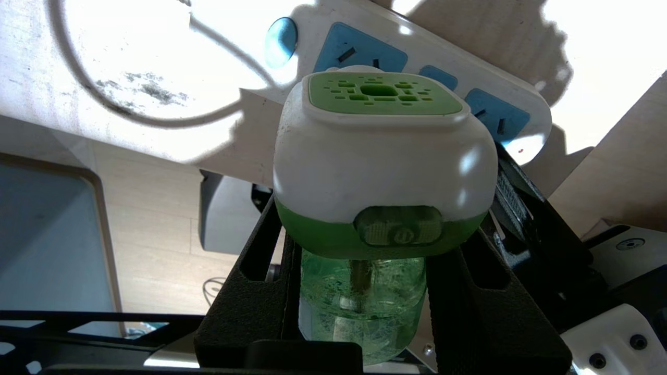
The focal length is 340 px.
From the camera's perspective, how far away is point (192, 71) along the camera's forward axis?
180 millimetres

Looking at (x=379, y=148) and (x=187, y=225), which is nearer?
(x=379, y=148)

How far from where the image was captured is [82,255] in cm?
117.1

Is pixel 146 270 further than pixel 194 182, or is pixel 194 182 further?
pixel 146 270

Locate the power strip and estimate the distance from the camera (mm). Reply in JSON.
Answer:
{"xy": [501, 83], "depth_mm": 162}

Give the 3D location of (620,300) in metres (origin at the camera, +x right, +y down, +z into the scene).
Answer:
(0.116, 0.044, 0.137)

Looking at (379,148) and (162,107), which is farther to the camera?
(162,107)

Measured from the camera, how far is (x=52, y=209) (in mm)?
997

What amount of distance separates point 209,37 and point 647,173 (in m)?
1.255

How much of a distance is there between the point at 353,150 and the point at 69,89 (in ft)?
0.629

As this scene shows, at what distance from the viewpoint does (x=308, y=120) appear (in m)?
0.075

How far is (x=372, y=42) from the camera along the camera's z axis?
0.490 ft

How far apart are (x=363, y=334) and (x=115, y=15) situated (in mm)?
182

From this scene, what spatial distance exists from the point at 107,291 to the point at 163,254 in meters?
0.311

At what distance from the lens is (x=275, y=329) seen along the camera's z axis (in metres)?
0.076

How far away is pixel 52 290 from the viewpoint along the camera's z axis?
104.7 cm

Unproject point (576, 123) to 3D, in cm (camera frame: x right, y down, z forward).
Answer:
(13.9, -4.0, 19.5)

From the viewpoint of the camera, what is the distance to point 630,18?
0.167 m
